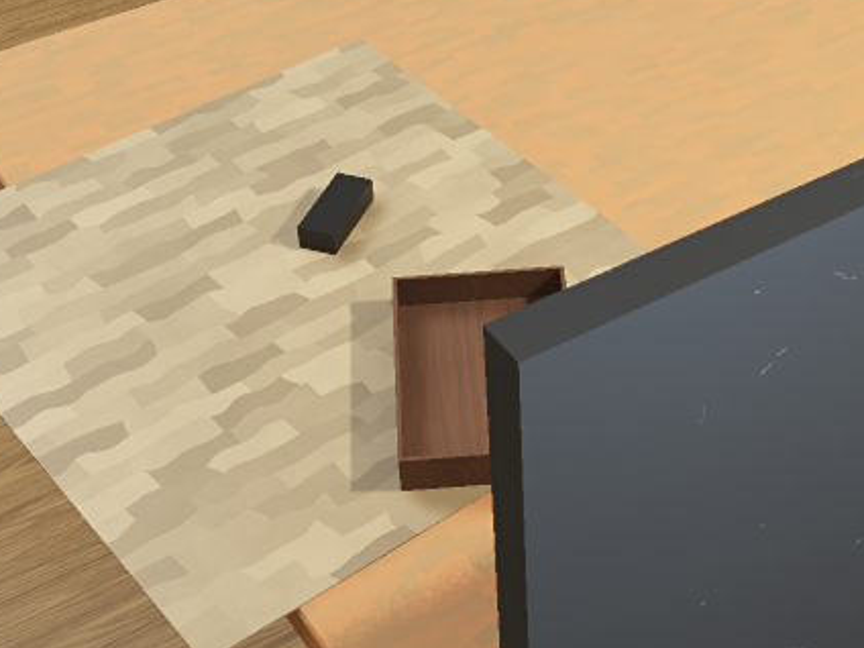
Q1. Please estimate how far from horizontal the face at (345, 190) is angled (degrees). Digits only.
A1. 0

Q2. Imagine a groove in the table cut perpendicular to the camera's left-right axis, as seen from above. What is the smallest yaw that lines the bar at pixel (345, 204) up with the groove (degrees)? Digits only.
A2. 25

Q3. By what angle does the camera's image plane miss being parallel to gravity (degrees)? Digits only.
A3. 42

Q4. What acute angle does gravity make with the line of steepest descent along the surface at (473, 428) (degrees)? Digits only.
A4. 90

